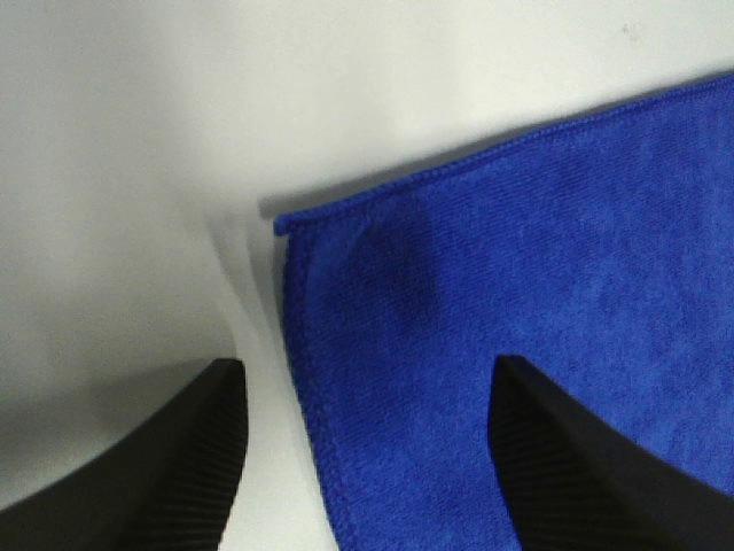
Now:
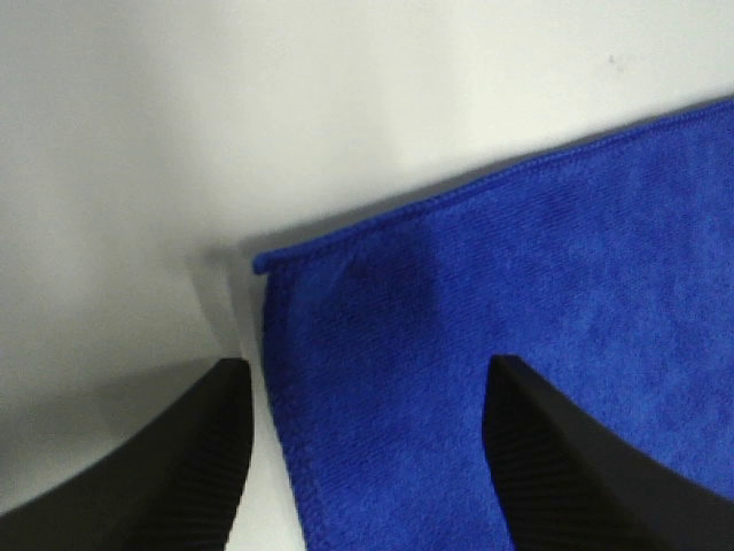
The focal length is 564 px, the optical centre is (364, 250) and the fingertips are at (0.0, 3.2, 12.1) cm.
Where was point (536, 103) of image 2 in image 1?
[551, 71]
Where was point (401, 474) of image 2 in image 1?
[416, 435]
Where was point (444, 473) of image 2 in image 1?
[456, 435]
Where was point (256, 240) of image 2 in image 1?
[276, 203]
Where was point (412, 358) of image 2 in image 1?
[427, 322]
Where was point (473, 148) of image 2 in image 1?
[486, 116]
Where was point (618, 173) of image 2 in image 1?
[630, 143]
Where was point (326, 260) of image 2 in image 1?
[345, 223]
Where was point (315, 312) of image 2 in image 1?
[334, 276]
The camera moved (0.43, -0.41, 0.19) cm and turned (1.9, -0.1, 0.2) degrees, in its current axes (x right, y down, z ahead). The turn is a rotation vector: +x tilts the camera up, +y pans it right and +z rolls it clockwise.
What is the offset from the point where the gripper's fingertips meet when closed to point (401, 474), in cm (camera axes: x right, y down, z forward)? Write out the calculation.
Same point in image 1: (416, 435)
Lens distortion: small
Corrected for the turn = (416, 435) rotated by (-1.9, 0.1, -0.2) degrees = (418, 456)
Shift in y = 456 − 474 = -18 px
Pixels from centre = 456 − 250 = 206 px
Depth = (focal length × move down − pixels from centre × move ahead) / shift = (564 × (-0.41) − 206 × 0.19) / (-18) = (-231.24 − 39.14) / (-18) = -270.38 / (-18) = 15.0 cm
Right of the camera = (x − centre x) × depth / focal length = (401 − 364) × 15.0 / 564 = 1.0 cm
Down from the camera = (y − centre y) × depth / focal length = (474 − 250) × 15.0 / 564 = 6.0 cm
From the fingertips = (right, down, depth) − fingertips = (1.0, 6.0, 15.0) − (0.0, 3.2, 12.1) = (1.0, 2.8, 2.9) cm
Between the fingers? no
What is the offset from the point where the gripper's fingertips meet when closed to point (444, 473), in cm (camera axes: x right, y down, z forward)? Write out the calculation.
Same point in image 1: (456, 435)
Lens distortion: small
Corrected for the turn = (456, 435) rotated by (-1.9, 0.1, -0.2) degrees = (459, 456)
Shift in y = 456 − 473 = -17 px
Pixels from centre = 456 − 250 = 206 px
Depth = (focal length × move down − pixels from centre × move ahead) / shift = (564 × (-0.41) − 206 × 0.19) / (-17) = (-231.24 − 39.14) / (-17) = -270.38 / (-17) = 15.9 cm
Right of the camera = (x − centre x) × depth / focal length = (444 − 364) × 15.9 / 564 = 2.3 cm
Down from the camera = (y − centre y) × depth / focal length = (473 − 250) × 15.9 / 564 = 6.3 cm
From the fingertips = (right, down, depth) − fingertips = (2.3, 6.3, 15.9) − (0.0, 3.2, 12.1) = (2.3, 3.1, 3.8) cm
Between the fingers? no
